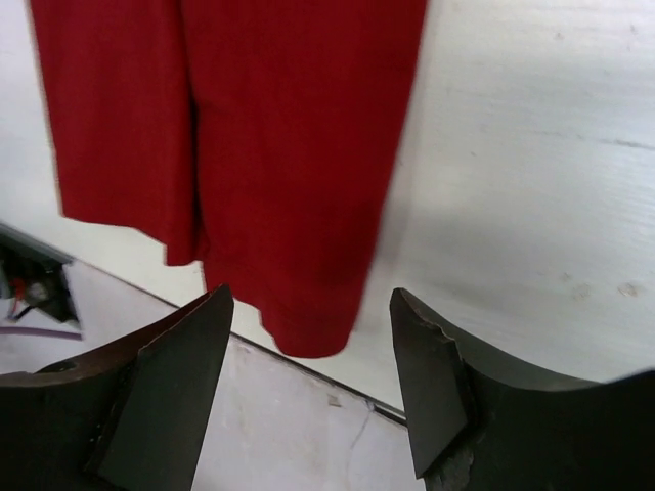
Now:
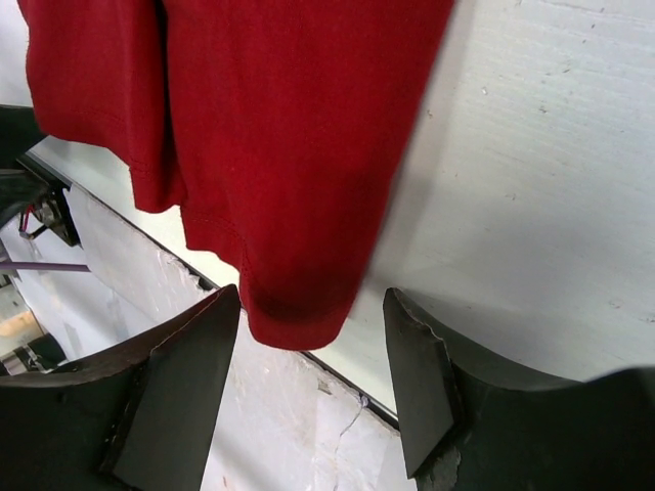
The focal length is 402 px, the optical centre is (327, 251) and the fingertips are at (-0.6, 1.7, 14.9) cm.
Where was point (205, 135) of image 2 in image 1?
[228, 197]
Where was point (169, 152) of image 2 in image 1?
[196, 218]
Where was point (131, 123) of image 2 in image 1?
[168, 196]
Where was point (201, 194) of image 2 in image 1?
[223, 245]
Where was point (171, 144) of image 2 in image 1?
[198, 211]
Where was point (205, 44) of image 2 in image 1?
[232, 130]
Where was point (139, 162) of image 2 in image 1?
[174, 225]
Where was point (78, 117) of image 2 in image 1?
[106, 201]
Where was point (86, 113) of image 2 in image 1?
[115, 197]
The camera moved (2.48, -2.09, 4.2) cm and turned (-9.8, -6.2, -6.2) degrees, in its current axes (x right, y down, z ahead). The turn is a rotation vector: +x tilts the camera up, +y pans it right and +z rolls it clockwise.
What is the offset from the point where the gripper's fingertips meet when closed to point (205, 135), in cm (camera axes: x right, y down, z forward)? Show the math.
In image 1: (228, 197)
Lens distortion: small
With the camera's turn undone = (228, 197) rotated by (9.8, 6.2, 6.2) degrees = (280, 118)
Disparity in x = 280 - 205 = 75 px
Pixels from centre = 280 - 327 = -47 px
Depth = (focal length · move right - pixels from centre · move ahead) / disparity = (402 · 2.48 - (-47) · 4.2) / 75 = (996.96 - (-197.4)) / 75 = 1194.36 / 75 = 15.9 cm
Right of the camera = (x - centre x) · depth / focal length = (205 - 327) · 15.9 / 402 = -4.8 cm
Down from the camera = (y - centre y) · depth / focal length = (135 - 251) · 15.9 / 402 = -4.6 cm
Offset = (right, down, depth) - fingertips = (-4.8, -4.6, 15.9) - (-0.6, 1.7, 14.9) = (-4.2, -6.3, 1.0) cm
Between the fingers? no
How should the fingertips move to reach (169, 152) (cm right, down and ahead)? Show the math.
In image 1: (196, 218)
Lens distortion: small
With the camera's turn undone = (196, 218) rotated by (9.8, 6.2, 6.2) degrees = (247, 137)
Disparity in x = 247 - 169 = 78 px
Pixels from centre = 247 - 327 = -80 px
Depth = (focal length · move right - pixels from centre · move ahead) / disparity = (402 · 2.48 - (-80) · 4.2) / 78 = (996.96 - (-336)) / 78 = 1332.96 / 78 = 17.1 cm
Right of the camera = (x - centre x) · depth / focal length = (169 - 327) · 17.1 / 402 = -6.7 cm
Down from the camera = (y - centre y) · depth / focal length = (152 - 251) · 17.1 / 402 = -4.2 cm
Offset = (right, down, depth) - fingertips = (-6.7, -4.2, 17.1) - (-0.6, 1.7, 14.9) = (-6.1, -5.9, 2.2) cm
Between the fingers? no
